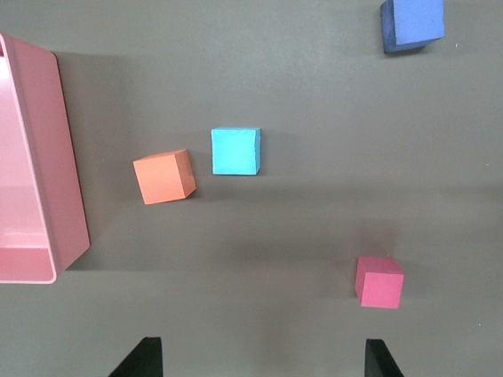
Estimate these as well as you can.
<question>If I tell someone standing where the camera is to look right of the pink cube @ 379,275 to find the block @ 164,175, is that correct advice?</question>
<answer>no</answer>
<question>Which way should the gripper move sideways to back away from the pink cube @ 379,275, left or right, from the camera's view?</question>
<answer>left</answer>
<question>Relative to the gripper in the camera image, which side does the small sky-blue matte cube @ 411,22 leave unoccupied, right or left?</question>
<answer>left</answer>
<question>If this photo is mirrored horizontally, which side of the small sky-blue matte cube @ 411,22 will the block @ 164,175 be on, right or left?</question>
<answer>right</answer>
